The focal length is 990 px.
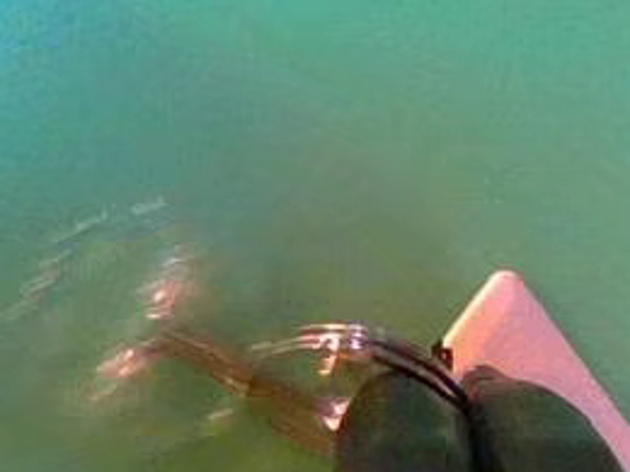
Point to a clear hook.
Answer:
[139,308]

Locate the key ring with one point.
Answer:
(362, 344)

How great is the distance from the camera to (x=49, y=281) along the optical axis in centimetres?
10.4

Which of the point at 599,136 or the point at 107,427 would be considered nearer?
the point at 107,427

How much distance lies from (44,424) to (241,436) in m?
0.021

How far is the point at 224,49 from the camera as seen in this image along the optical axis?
11.1cm

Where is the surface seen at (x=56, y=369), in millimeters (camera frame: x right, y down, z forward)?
(-27, 14, 105)

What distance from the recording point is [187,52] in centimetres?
10.9

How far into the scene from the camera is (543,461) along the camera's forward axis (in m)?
0.075

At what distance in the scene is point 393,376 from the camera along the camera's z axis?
3.98 inches

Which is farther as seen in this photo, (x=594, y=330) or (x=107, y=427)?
(x=594, y=330)

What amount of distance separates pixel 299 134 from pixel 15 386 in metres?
0.041

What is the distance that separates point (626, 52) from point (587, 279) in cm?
3.0

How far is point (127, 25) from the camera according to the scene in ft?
0.353

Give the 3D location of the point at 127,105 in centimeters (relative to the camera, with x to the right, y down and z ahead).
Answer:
(-2.0, -1.4, 10.7)

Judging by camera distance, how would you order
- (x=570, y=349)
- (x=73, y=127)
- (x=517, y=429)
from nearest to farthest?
(x=517, y=429) → (x=73, y=127) → (x=570, y=349)

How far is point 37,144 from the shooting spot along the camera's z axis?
10.5 cm

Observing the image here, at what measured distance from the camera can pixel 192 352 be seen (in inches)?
4.26

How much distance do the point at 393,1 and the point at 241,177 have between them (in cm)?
2.8
